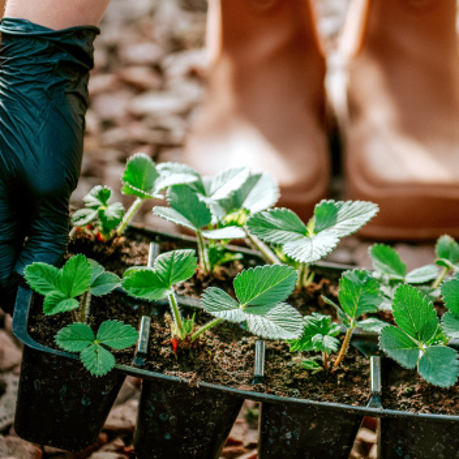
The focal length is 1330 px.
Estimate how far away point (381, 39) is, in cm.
101.7
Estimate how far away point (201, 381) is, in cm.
69.1
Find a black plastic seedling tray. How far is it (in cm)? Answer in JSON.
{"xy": [305, 429], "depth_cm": 70.3}
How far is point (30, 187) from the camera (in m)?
0.72
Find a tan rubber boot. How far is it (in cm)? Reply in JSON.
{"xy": [412, 116], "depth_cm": 100.2}
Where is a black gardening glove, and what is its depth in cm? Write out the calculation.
Pixel: (29, 151)
Opposite edges: (3, 308), (50, 29)
Span in pixels = sqrt((50 - 3)^2 + (308 - 29)^2) = 283 px
Real span: about 15.6 cm
Distance = focal length * real span / span in pixels = 1330 * 15.6 / 283 = 73.3 cm
